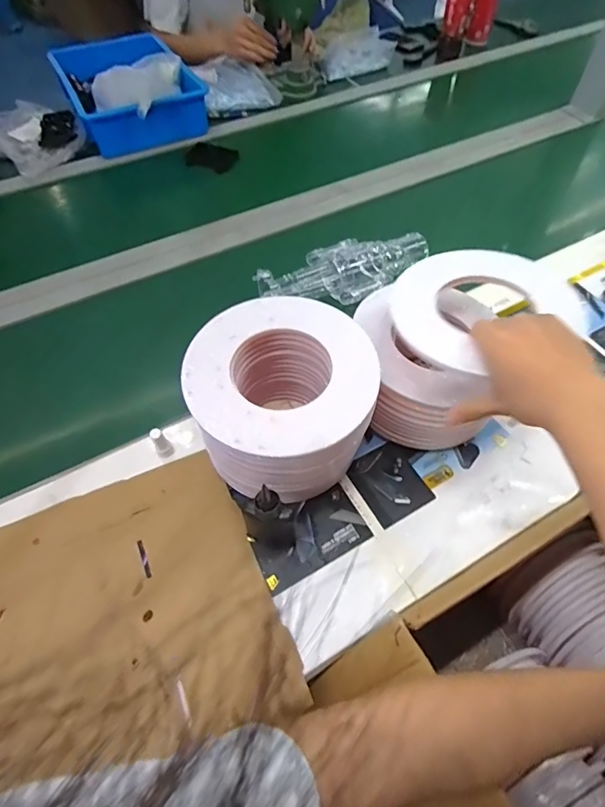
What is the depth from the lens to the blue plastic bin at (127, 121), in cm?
106.6
